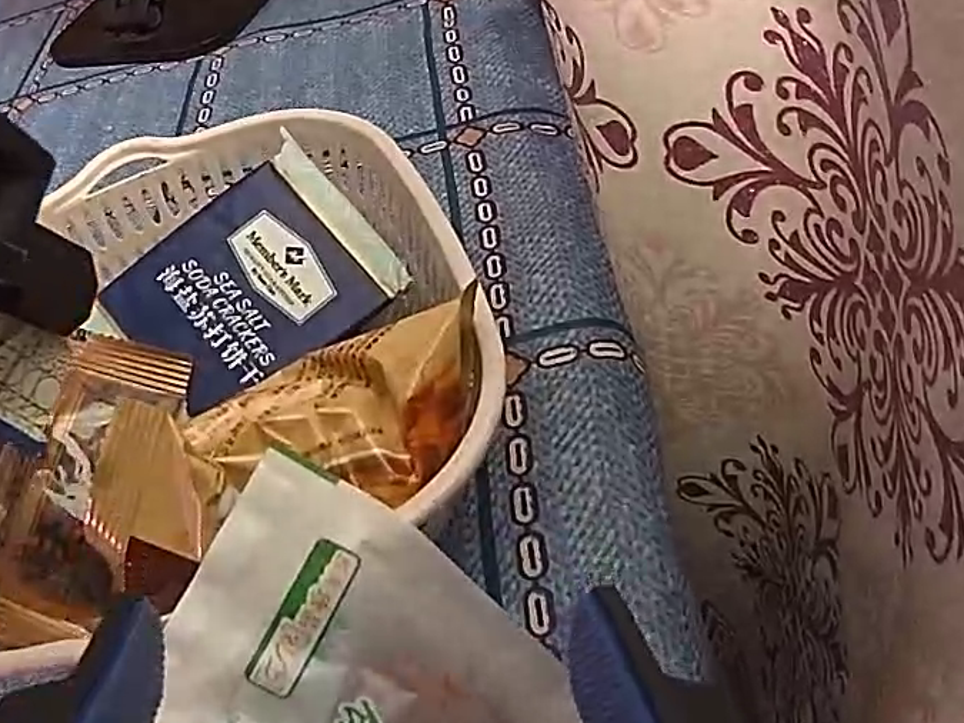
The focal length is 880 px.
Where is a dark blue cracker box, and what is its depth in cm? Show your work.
Location: (273, 273)
Endpoints: (177, 352), (356, 207)
Size in pixels = √((356 − 177)² + (352 − 207)²) = 230 px
Real size ≈ 6.0 cm
Depth = focal length × real size / size in pixels = 880 × 6.0 / 230 = 23.0 cm
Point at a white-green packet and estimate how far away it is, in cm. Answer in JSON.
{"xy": [353, 712], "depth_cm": 15.9}
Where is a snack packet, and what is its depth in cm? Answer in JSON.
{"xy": [376, 409], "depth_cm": 18.8}
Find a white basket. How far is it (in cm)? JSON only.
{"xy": [130, 196], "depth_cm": 27.9}
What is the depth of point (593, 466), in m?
0.235
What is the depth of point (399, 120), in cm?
37.4
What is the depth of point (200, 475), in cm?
16.6
